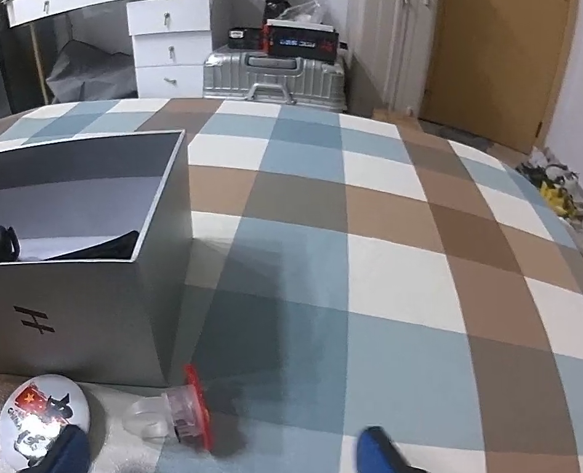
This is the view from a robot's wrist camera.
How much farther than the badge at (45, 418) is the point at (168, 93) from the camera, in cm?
approximately 137.6 cm
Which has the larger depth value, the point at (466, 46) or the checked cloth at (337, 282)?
the point at (466, 46)
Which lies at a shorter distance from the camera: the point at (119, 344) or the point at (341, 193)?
the point at (119, 344)
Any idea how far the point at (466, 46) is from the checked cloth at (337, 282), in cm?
approximately 196.4 cm
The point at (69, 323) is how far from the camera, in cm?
approximately 10.5 cm
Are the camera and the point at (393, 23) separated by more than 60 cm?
yes
